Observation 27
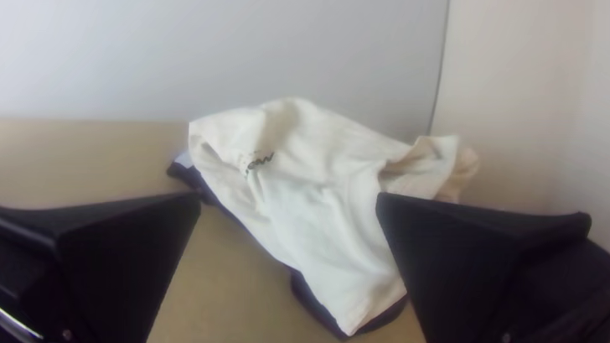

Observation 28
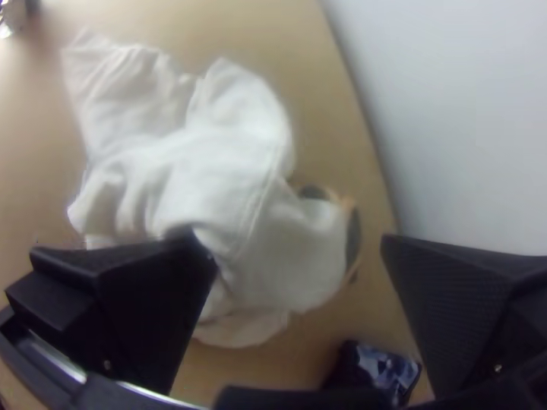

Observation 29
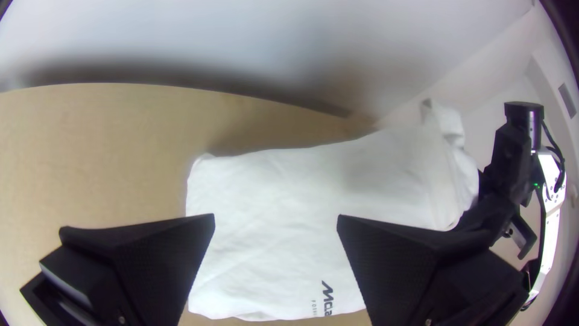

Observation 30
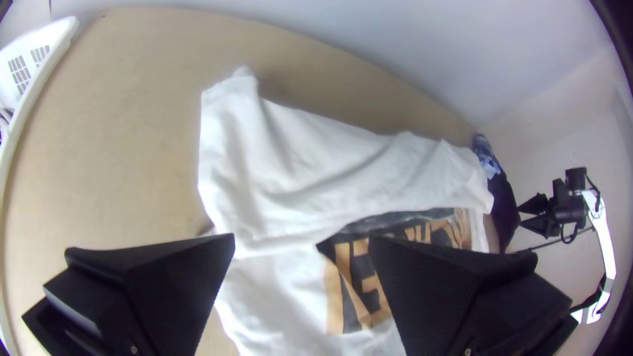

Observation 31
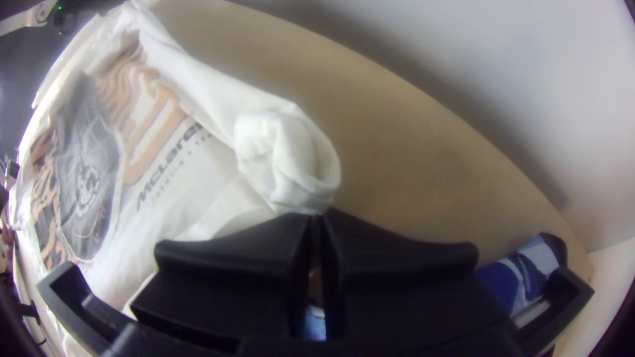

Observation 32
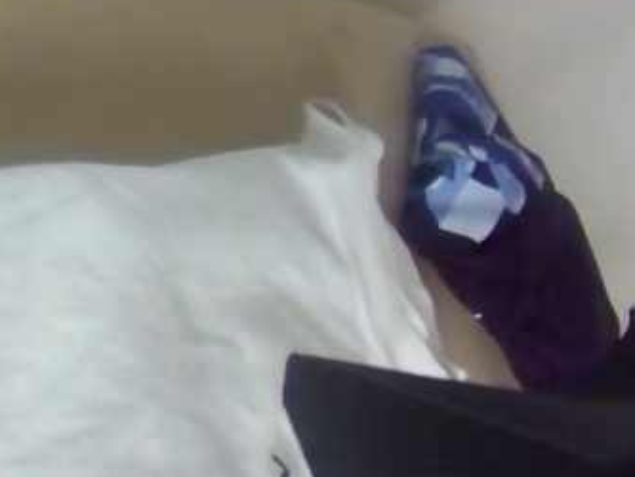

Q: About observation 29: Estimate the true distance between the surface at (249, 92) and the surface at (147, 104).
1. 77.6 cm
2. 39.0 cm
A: 2
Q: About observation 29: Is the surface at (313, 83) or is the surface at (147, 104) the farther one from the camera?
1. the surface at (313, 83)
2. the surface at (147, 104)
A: 1
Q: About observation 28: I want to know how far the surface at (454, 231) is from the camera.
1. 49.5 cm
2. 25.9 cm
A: 1
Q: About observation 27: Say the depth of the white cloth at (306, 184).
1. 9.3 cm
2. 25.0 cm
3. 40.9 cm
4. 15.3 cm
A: 2
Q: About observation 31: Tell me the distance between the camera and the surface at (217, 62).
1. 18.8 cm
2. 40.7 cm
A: 1
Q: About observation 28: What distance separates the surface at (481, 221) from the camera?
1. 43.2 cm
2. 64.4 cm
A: 1
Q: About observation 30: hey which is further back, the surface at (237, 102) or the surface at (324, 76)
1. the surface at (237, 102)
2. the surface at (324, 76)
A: 2
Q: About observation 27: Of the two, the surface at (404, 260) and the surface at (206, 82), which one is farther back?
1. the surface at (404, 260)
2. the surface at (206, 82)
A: 2
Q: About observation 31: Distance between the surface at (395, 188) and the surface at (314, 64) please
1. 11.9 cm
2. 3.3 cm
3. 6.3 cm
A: 1
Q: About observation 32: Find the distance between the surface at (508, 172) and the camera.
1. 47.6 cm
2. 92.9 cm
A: 1
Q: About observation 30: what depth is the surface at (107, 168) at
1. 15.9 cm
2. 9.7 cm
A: 1
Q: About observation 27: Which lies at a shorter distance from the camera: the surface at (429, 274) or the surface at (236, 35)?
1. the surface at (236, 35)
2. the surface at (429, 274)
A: 2
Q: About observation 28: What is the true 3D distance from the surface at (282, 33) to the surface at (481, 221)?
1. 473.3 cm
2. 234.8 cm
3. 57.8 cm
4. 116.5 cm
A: 3
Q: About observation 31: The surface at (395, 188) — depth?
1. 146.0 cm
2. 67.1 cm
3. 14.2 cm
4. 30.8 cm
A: 3
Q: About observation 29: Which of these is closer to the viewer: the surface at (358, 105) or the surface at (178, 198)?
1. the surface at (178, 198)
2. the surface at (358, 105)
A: 1
